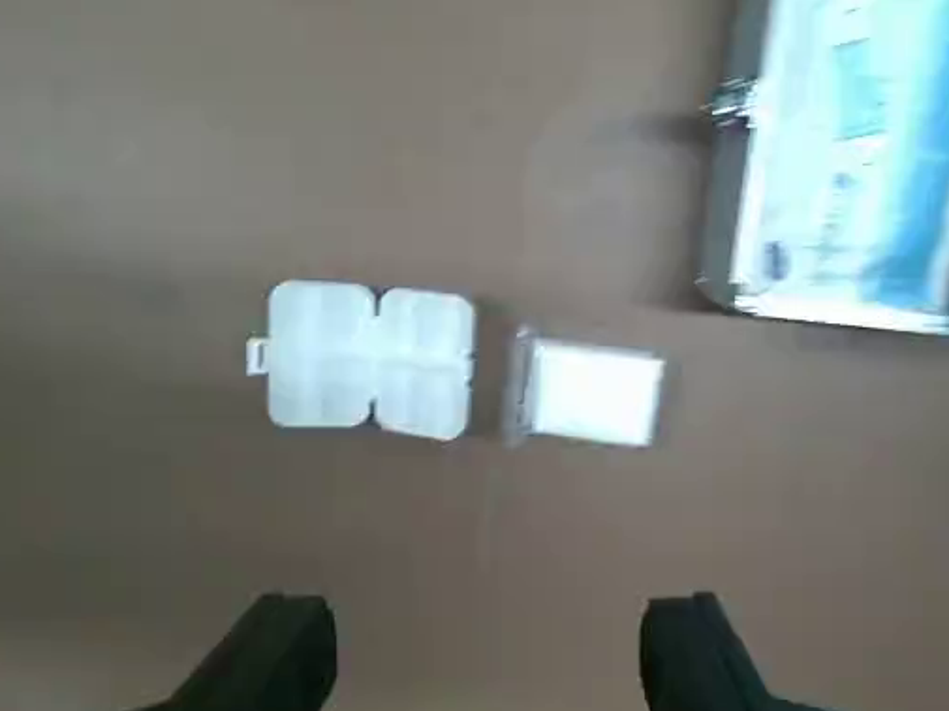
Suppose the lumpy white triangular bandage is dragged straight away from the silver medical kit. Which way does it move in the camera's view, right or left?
left
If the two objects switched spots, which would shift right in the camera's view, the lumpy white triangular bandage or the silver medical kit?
the lumpy white triangular bandage
